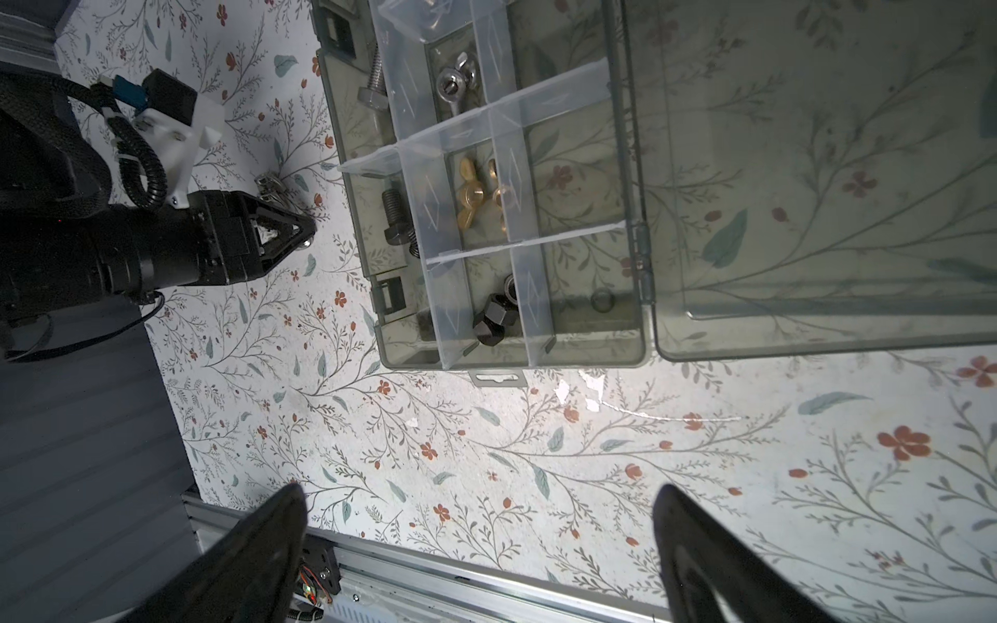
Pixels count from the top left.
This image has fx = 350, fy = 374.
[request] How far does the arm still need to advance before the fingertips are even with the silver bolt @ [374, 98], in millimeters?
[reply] 244 mm more.
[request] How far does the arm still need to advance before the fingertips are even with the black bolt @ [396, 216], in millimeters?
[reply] 225 mm more.
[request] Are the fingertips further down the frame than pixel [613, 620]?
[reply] No.
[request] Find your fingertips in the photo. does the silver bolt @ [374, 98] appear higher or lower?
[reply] In the photo, the silver bolt @ [374, 98] appears higher than the fingertips.
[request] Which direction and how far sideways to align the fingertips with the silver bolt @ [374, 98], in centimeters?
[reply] 7.8 cm left.
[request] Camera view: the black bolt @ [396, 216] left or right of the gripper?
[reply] Left, judging by the image.
